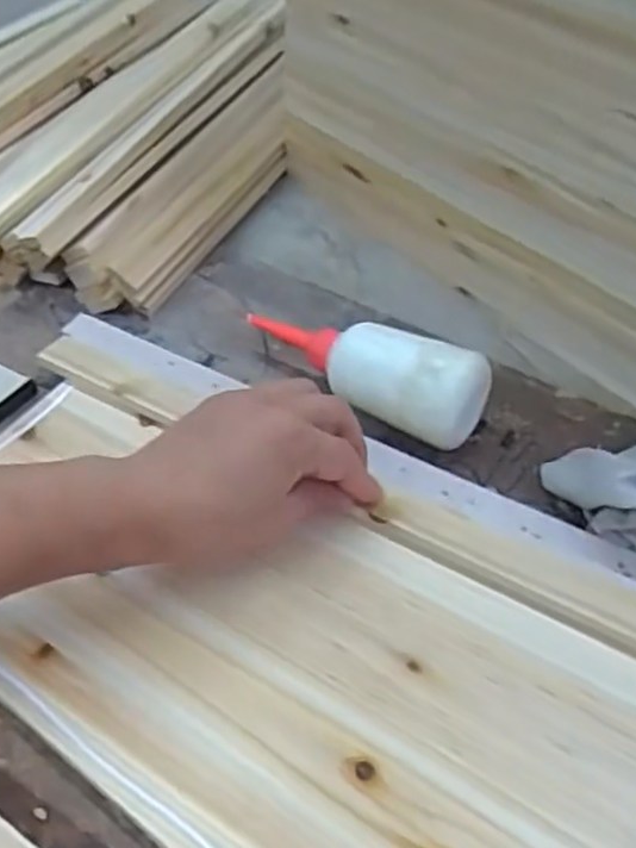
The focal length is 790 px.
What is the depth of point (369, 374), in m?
0.493
